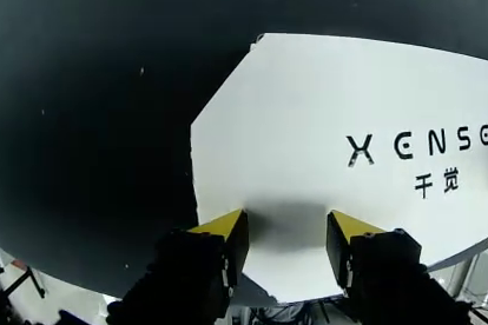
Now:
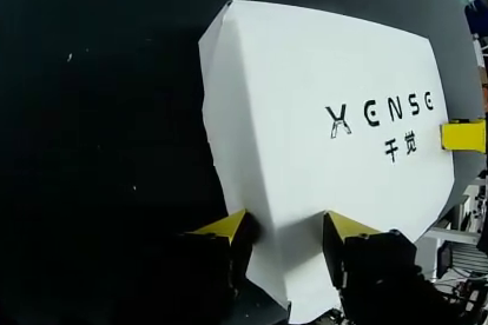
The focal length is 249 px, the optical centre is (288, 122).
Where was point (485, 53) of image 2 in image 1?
out of view
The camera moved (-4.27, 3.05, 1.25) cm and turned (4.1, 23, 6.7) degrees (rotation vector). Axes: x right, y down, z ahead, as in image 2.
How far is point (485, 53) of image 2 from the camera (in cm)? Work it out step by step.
Match in image 1: out of view, so can't triangulate
Estimated depth ~ 302.8 cm
